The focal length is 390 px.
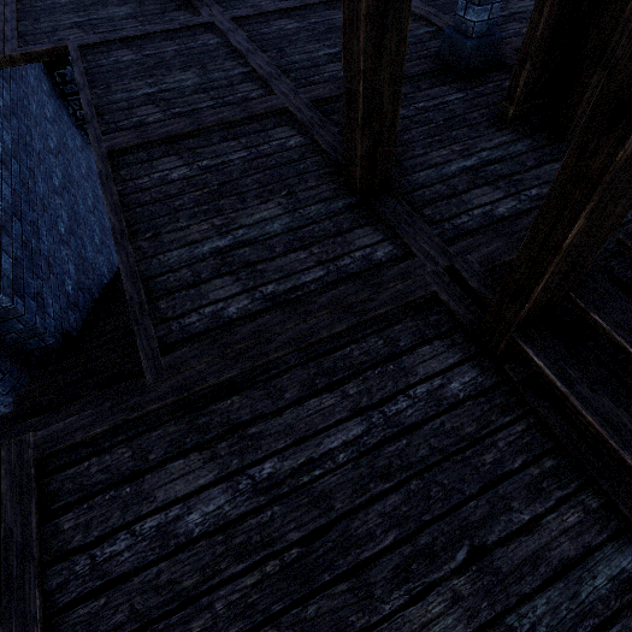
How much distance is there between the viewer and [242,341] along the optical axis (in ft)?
8.48

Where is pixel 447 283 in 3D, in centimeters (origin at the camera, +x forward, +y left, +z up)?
(276, -97, 24)

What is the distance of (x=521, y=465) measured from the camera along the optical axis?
6.63 ft

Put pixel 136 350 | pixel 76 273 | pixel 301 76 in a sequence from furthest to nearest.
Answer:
pixel 76 273, pixel 301 76, pixel 136 350

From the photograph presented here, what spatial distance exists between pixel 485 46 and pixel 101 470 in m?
5.68

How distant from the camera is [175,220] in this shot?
3.41 m

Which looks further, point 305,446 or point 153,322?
point 153,322

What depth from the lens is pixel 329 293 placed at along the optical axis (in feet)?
9.12

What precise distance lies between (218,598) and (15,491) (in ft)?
4.05

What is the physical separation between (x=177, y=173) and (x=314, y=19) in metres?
4.19

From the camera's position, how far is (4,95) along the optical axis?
704 cm

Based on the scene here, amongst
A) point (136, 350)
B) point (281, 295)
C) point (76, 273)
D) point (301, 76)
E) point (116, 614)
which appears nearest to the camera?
point (116, 614)

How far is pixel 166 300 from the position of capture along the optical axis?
288 cm

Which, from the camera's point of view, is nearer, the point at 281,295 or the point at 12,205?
the point at 281,295

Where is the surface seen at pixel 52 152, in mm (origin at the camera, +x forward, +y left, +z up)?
(8541, 5486, 3421)

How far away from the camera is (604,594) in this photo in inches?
65.2

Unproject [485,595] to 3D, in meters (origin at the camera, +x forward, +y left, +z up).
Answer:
(1.70, -0.78, -1.29)

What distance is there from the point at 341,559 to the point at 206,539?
2.22 feet

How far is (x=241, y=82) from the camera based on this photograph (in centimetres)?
494

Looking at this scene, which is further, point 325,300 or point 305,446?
point 325,300

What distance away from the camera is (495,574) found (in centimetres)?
174

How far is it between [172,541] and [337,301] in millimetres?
1692

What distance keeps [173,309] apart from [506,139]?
143 inches
